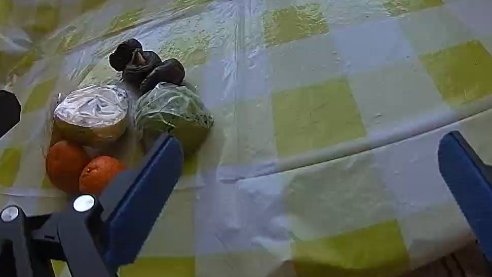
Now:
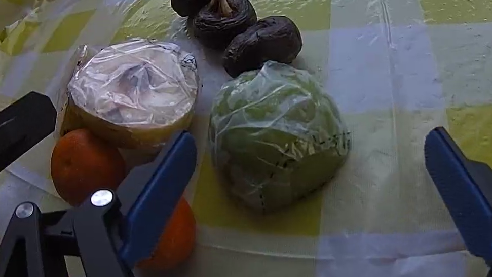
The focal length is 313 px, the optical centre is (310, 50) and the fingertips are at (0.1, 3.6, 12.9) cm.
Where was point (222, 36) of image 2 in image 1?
[140, 77]
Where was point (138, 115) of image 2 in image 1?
[95, 121]
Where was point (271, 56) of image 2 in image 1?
[164, 79]
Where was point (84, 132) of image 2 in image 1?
[64, 141]
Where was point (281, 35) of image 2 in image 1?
[169, 68]
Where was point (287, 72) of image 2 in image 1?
[170, 86]
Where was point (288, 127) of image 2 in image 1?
[168, 110]
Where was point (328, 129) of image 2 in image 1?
[192, 111]
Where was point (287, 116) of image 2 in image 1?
[167, 105]
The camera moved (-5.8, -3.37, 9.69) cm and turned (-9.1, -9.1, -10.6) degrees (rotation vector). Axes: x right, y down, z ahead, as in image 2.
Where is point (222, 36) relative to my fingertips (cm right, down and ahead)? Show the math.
In image 1: (140, 77)
Lens distortion: significant, but it mostly cancels in the depth
With the camera's turn undone = (140, 77) rotated by (9.1, 9.1, 10.6) degrees = (201, 2)
Parallax in y = 2 - 36 = -34 px
Pixels from centre = 2 - 50 = -48 px
Depth = (focal length * move down - pixels from centre * move ahead) / parallax = (313 * (-3.37) - (-48) * 9.69) / (-34) = (-1054.81 - (-465.12)) / (-34) = -589.69 / (-34) = 17.3 cm
Right of the camera: about -5.0 cm
Down from the camera: about -0.8 cm
Offset = (right, down, depth) - fingertips = (-5.0, -0.8, 17.3) - (0.1, 3.6, 12.9) = (-5.1, -4.4, 4.4) cm
Would the fingertips close on that exact spot? no
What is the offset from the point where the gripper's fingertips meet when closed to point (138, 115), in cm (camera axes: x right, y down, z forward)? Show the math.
In image 1: (95, 121)
Lens distortion: significant, but it mostly cancels in the depth
With the camera's turn undone = (95, 121) rotated by (9.1, 9.1, 10.6) degrees = (160, 34)
Parallax in y = 34 - 115 = -81 px
Pixels from centre = 34 - 50 = -16 px
Depth = (focal length * move down - pixels from centre * move ahead) / parallax = (313 * (-3.37) - (-16) * 9.69) / (-81) = (-1054.81 - (-155.04)) / (-81) = -899.77 / (-81) = 11.1 cm
Right of the camera: about -7.0 cm
Down from the camera: about 2.6 cm
Offset = (right, down, depth) - fingertips = (-7.0, 2.6, 11.1) - (0.1, 3.6, 12.9) = (-7.1, -1.0, -1.8) cm
Would the fingertips close on that exact spot? no
